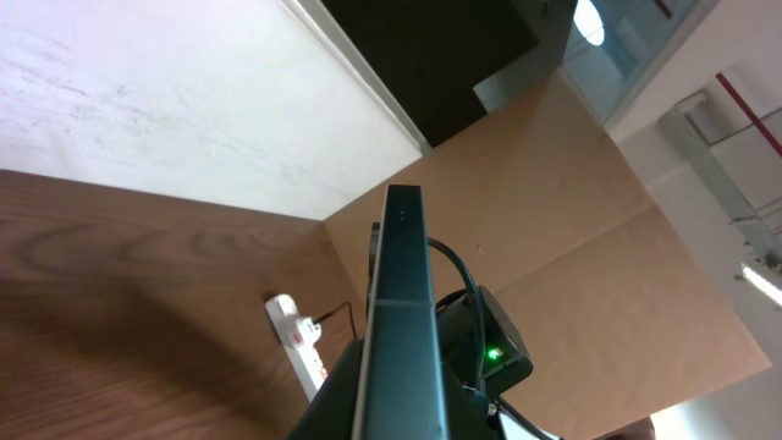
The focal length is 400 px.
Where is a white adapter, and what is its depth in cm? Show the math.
Position in the image: (297, 329)
Opposite edges: (286, 351), (319, 335)
Size in pixels = √((319 - 286)² + (351 - 335)²) = 37 px
Physical size ≈ 6.3 cm
Depth = focal length · physical size / size in pixels = 400 · 6.3 / 37 = 68.1 cm
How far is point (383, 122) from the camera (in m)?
0.799
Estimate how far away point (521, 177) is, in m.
0.984
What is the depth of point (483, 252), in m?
1.008
